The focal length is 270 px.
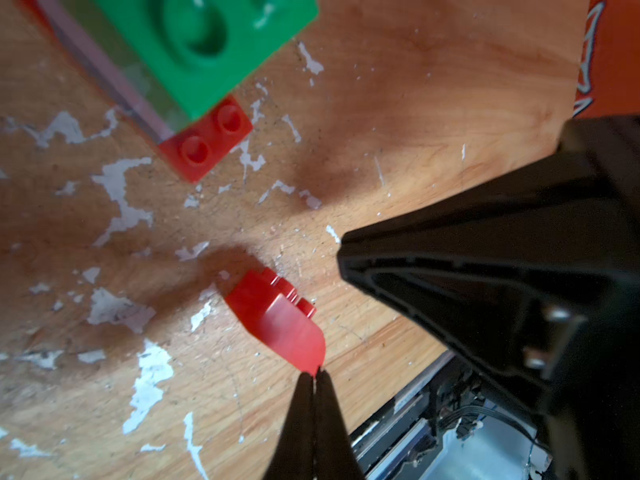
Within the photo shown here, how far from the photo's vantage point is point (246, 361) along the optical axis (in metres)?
0.140

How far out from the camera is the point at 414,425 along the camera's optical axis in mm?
272

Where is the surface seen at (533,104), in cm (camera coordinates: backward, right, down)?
(-30.1, 23.3, -14.0)

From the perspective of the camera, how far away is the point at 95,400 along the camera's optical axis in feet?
0.336

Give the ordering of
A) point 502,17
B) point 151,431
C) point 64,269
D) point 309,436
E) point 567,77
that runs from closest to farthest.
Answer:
point 309,436 → point 64,269 → point 151,431 → point 502,17 → point 567,77

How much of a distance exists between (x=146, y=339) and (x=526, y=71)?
1.253 feet

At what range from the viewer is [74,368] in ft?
0.316

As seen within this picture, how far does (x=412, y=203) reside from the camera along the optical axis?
7.89 inches

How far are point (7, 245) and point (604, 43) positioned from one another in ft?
2.182

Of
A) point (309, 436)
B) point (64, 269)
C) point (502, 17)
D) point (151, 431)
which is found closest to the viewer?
point (309, 436)

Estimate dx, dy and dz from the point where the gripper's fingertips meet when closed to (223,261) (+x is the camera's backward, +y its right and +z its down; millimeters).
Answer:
(-26, -41, -39)

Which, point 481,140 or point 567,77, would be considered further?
point 567,77

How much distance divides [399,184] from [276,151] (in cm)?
9.7

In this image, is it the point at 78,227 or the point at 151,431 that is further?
the point at 151,431

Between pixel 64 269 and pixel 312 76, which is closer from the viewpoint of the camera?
pixel 64 269

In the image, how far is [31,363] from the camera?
89mm

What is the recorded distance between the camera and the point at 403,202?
195mm

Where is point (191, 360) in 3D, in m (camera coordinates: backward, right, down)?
(-0.123, -0.059, 0.052)

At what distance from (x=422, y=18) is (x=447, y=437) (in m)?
0.386

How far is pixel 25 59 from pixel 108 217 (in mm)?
48

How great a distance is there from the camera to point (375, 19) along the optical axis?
0.489 ft

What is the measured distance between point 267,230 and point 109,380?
0.280ft

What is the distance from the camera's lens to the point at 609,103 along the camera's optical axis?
1.365 ft

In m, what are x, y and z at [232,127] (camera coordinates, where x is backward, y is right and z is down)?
(-0.094, -0.031, -0.038)

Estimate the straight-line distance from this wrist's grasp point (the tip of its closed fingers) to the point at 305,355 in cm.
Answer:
2.6

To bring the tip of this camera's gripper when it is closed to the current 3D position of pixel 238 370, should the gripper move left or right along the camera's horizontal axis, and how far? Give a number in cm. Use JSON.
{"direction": "left", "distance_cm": 3.8}

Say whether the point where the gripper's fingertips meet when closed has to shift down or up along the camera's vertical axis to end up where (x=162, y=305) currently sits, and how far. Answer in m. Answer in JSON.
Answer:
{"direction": "up", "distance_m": 0.022}
